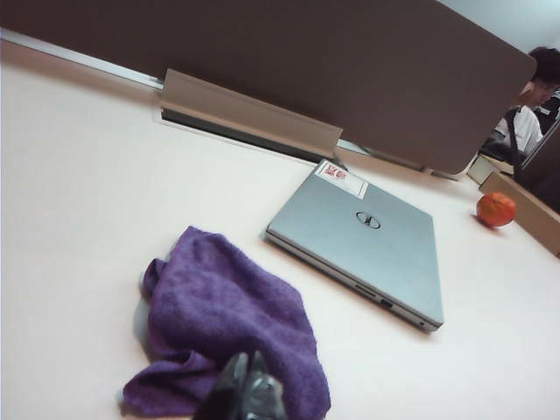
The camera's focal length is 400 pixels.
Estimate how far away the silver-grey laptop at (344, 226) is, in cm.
53.4
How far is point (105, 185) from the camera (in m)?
0.43
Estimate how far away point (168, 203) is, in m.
0.45
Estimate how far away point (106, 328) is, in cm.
29.0
